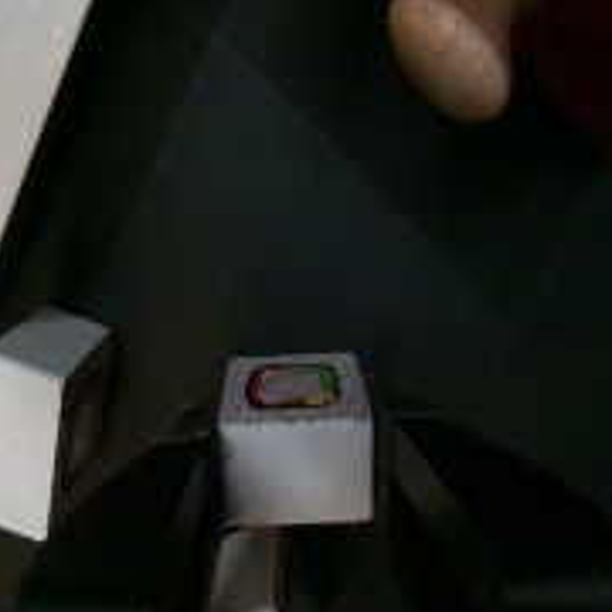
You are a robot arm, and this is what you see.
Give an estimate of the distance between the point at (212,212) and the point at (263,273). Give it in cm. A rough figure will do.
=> 2
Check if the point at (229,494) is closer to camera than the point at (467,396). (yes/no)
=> Yes
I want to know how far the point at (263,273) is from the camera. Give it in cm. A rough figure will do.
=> 15
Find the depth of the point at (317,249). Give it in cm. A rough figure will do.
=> 15
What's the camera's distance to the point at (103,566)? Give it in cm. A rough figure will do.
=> 7
